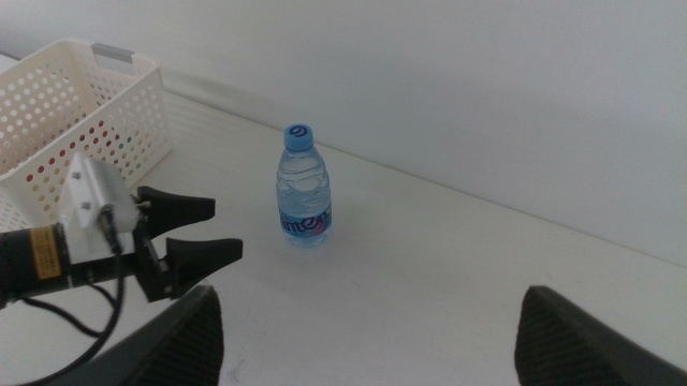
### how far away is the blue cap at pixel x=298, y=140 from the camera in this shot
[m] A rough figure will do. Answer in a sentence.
Measured from the camera, the blue cap at pixel x=298, y=140 is 0.52 meters away.

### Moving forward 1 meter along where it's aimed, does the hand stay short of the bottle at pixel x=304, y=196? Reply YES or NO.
NO

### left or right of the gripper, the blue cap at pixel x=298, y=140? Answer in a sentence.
To reach the blue cap at pixel x=298, y=140, the hand has to go left.

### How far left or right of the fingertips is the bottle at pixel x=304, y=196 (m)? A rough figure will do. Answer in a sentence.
Laterally, the bottle at pixel x=304, y=196 lies away from the gripper tips by 0.05 meters left.

